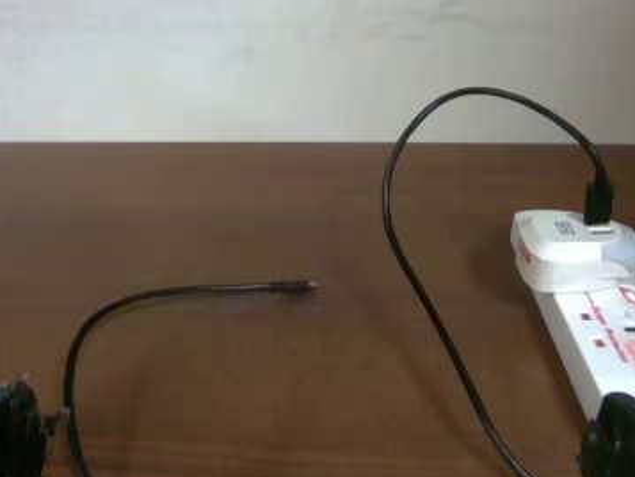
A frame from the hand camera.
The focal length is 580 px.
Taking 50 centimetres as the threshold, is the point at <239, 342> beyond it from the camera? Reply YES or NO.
NO.

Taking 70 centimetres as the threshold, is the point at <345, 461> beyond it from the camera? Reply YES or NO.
NO.

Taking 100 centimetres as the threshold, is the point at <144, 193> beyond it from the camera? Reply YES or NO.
NO.

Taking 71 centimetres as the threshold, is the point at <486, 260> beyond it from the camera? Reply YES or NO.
NO.

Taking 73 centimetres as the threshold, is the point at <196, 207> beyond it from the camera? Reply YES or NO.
NO.

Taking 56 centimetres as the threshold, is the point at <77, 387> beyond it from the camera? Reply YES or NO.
NO.

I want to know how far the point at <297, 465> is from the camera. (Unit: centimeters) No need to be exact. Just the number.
29

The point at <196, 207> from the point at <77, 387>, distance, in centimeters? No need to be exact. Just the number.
21

